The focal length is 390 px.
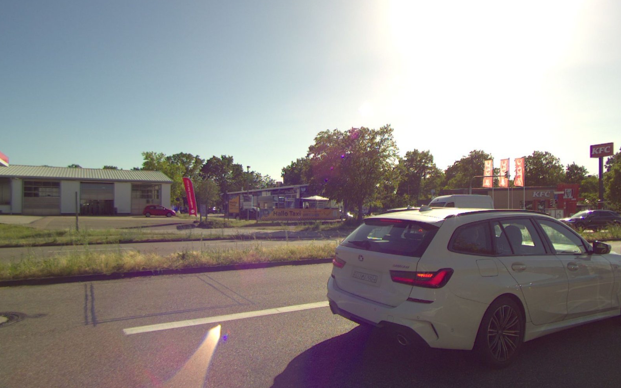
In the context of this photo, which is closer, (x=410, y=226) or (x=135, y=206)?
(x=410, y=226)

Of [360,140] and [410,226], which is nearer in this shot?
[410,226]

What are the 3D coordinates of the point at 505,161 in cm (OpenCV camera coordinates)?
(2851, -450, 5686)

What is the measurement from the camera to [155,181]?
54390 mm

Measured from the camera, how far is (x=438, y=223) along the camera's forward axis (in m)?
3.64

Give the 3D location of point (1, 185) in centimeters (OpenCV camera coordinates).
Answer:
(-3653, -93, 4537)

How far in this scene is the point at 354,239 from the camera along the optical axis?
3986mm

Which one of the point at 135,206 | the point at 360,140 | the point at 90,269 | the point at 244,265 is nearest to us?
the point at 90,269

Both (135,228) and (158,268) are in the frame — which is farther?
(135,228)

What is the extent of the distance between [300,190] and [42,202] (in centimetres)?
3212

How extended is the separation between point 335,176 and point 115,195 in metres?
34.0

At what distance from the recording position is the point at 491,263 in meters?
3.65

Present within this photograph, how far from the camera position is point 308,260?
9853 millimetres

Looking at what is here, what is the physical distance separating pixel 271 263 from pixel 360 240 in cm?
566

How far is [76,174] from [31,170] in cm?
533

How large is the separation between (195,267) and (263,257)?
5.60 ft

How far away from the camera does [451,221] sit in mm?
3722

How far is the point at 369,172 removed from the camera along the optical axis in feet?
105

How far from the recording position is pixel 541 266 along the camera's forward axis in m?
3.99

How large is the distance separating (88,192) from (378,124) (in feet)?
128

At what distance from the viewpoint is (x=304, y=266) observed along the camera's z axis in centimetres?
900

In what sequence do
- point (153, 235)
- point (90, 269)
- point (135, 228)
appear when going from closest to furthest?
point (90, 269) < point (153, 235) < point (135, 228)

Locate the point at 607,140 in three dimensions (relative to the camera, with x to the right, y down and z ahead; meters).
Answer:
(60.00, -10.39, 78.53)
